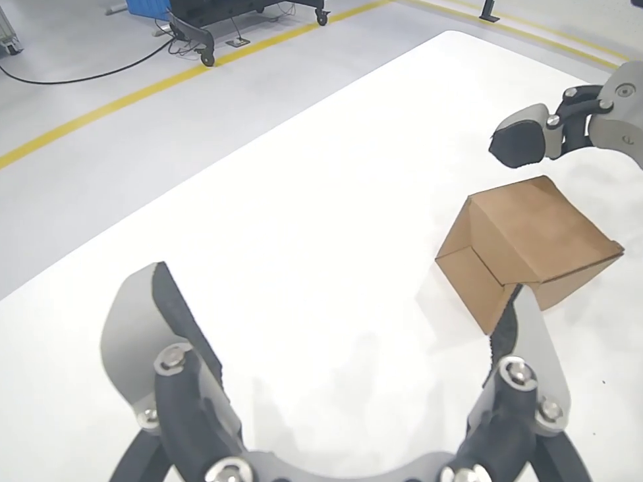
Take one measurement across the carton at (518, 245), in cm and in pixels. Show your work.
Actual size ≈ 10.7 cm
Opposite edges: (454, 290), (575, 207)
Apparent size = sqrt((575 - 454)^2 + (290 - 207)^2) = 147 px
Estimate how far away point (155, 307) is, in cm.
8.5
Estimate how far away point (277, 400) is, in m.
0.208
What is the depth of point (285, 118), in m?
1.487
